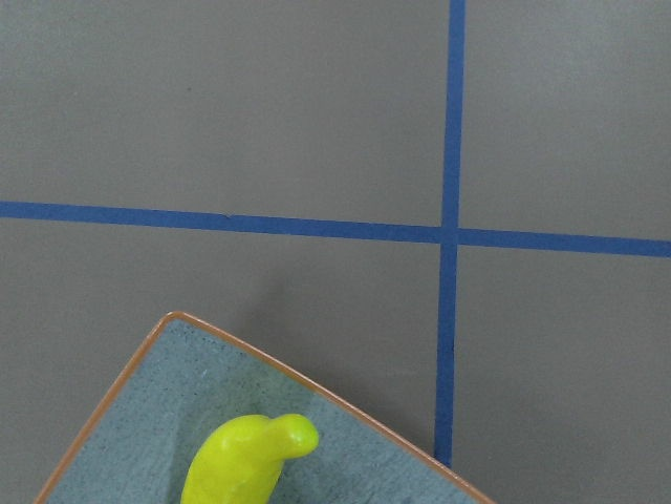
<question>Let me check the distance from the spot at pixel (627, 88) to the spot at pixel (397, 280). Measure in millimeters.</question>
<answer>190 mm</answer>
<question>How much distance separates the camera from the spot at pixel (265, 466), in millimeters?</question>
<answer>203 mm</answer>
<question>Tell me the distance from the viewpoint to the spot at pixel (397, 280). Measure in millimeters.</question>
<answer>292 mm</answer>
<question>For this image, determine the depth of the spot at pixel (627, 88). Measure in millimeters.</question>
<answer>305 mm</answer>
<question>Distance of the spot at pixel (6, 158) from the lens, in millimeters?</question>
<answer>301 mm</answer>
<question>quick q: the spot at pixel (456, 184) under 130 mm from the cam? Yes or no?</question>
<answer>No</answer>
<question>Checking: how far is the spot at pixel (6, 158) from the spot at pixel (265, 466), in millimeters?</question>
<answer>249 mm</answer>
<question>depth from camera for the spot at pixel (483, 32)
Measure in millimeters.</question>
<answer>310 mm</answer>
